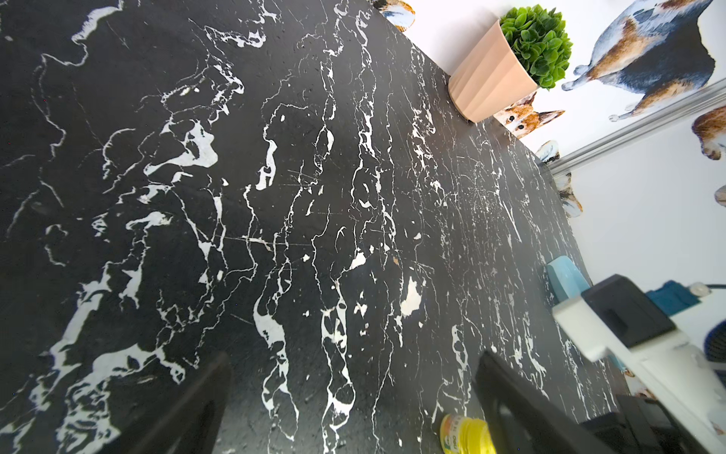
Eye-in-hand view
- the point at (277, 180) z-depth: 0.225 m
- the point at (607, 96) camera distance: 0.614 m
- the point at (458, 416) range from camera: 0.239 m
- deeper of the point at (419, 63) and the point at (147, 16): the point at (419, 63)
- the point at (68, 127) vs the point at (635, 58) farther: the point at (635, 58)
